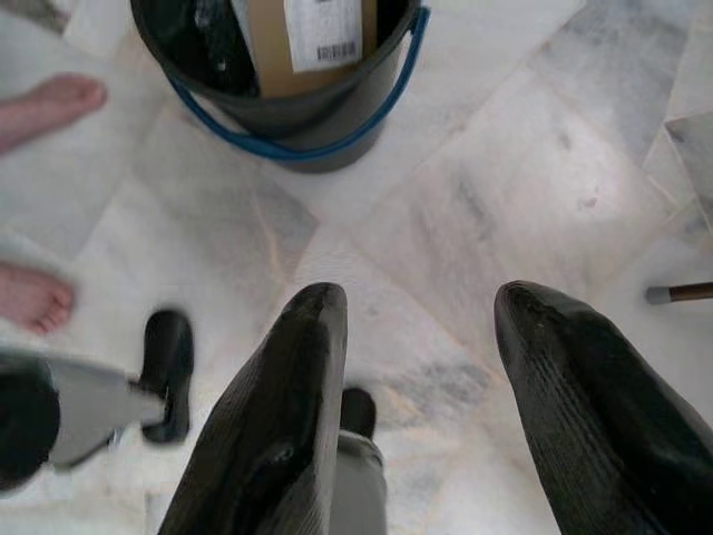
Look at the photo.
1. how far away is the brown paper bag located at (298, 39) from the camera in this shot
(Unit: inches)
Approximately 19.9 in
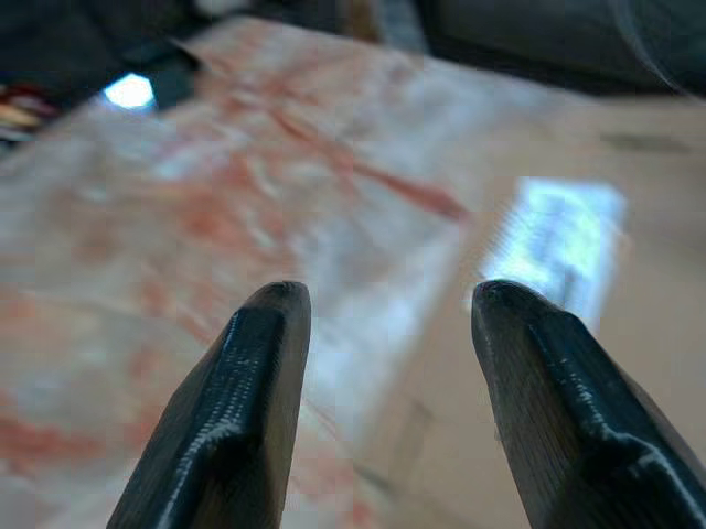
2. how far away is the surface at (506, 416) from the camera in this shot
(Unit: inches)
Approximately 3.2 in
